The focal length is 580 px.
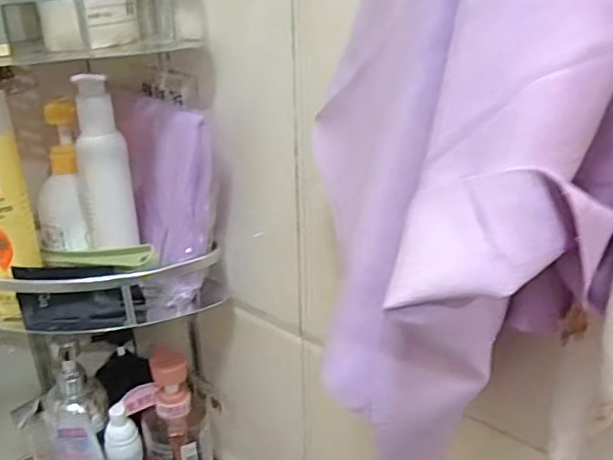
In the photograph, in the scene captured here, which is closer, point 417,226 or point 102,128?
point 417,226

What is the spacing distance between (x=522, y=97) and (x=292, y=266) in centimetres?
28.1

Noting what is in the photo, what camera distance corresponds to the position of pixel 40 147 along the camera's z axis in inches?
23.03

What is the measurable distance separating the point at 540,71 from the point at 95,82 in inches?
14.19

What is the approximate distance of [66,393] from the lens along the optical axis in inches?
22.83

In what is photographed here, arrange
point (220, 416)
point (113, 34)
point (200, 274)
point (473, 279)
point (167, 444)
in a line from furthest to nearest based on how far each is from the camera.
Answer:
point (220, 416) > point (167, 444) > point (200, 274) > point (113, 34) > point (473, 279)

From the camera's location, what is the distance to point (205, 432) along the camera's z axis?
600 mm

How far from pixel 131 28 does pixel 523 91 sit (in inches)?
13.86

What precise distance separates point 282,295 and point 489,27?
1.015 feet

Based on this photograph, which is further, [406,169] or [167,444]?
[167,444]

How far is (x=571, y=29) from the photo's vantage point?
0.712 feet

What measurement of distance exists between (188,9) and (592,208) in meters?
0.362

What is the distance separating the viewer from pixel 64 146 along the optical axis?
1.734 feet

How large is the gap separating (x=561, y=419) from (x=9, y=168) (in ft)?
1.405

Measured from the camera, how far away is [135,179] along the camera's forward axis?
0.529 metres

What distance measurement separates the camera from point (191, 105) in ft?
1.649

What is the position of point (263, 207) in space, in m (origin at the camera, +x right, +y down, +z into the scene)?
(-0.038, -0.018, 0.489)

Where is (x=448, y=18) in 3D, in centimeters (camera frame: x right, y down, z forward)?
(5.2, -8.0, 24.3)

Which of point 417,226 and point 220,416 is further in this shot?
point 220,416

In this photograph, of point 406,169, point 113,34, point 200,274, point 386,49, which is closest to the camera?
point 406,169

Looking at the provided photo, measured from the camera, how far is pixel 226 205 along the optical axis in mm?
517

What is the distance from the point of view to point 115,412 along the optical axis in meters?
0.570

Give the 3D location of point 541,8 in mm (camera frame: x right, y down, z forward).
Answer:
(77, -73, 219)
